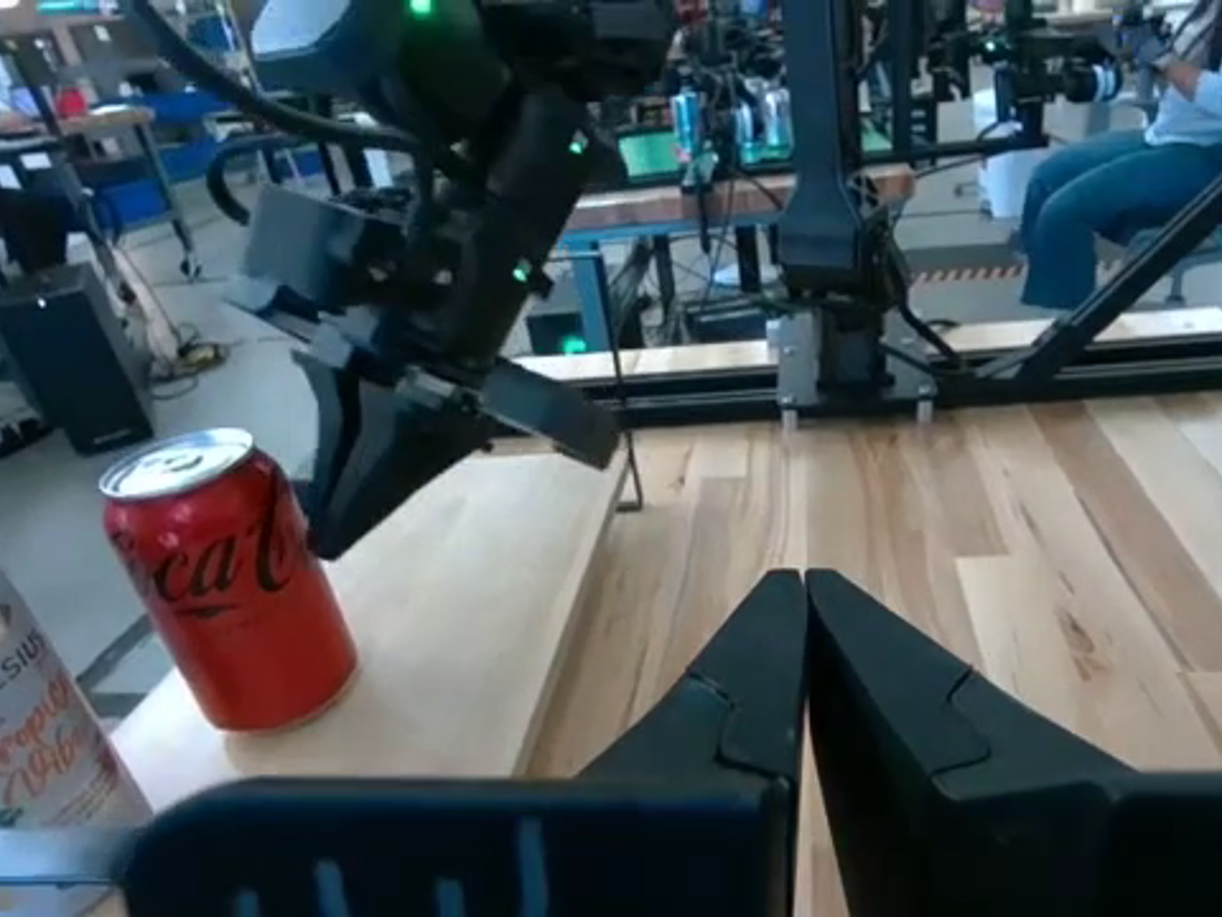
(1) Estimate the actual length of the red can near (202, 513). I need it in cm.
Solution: Maybe 13.2 centimetres.
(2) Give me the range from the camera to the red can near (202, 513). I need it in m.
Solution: It's about 0.313 metres away.
